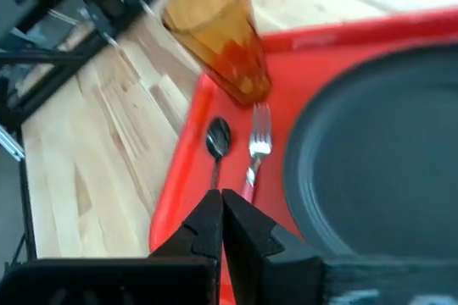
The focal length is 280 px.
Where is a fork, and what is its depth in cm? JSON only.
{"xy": [258, 148], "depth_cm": 34.2}
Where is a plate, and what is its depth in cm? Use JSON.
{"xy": [379, 161], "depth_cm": 27.4}
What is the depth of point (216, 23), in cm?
24.9
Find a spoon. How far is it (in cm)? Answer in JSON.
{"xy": [216, 139], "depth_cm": 37.6}
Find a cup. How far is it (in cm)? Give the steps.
Position in the image: (222, 38)
Endpoints: (202, 63), (253, 17)
Apparent span = √((253 - 202)² + (63 - 17)²) = 69 px
Actual span ≈ 6.7 cm
Distance = focal length · actual span / apparent span = 280 · 6.7 / 69 = 27.2 cm
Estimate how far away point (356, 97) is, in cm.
29.6
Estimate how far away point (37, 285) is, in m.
0.035
